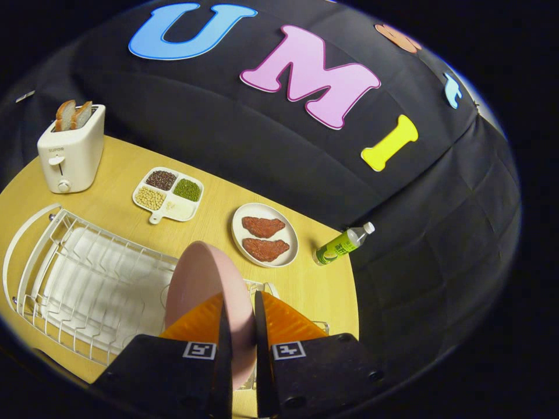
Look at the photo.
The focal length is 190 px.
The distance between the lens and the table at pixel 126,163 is 362mm.
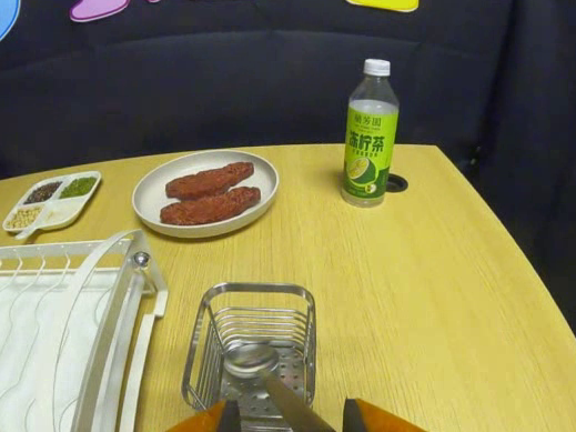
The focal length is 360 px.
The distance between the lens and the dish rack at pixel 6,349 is 257mm.
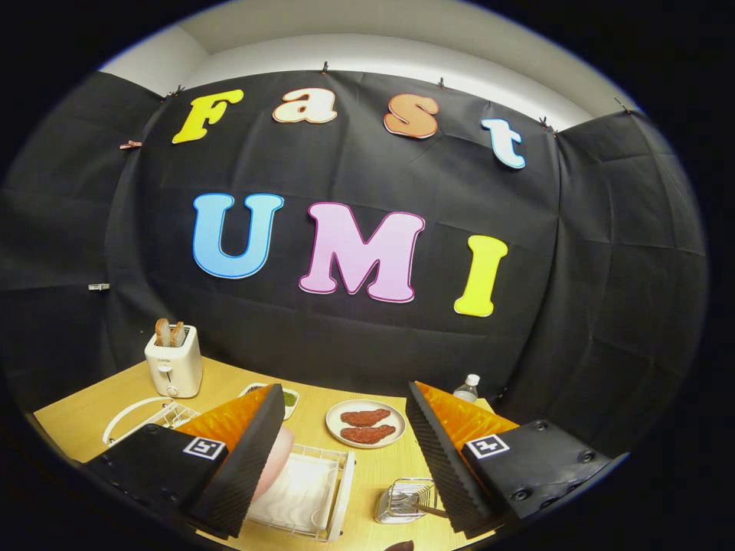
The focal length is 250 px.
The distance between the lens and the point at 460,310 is 788mm.
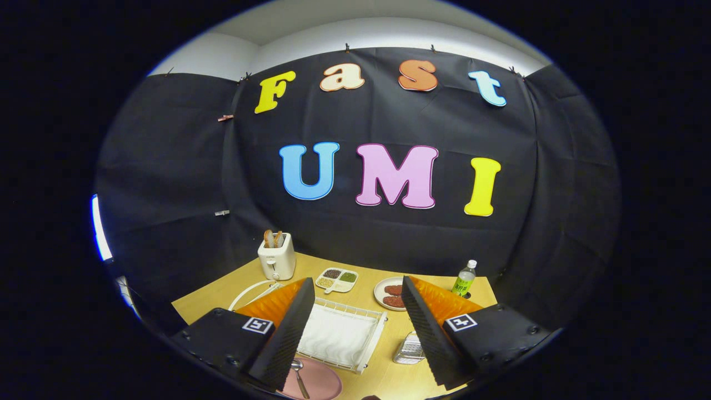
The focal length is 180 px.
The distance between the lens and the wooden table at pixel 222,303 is 420mm.
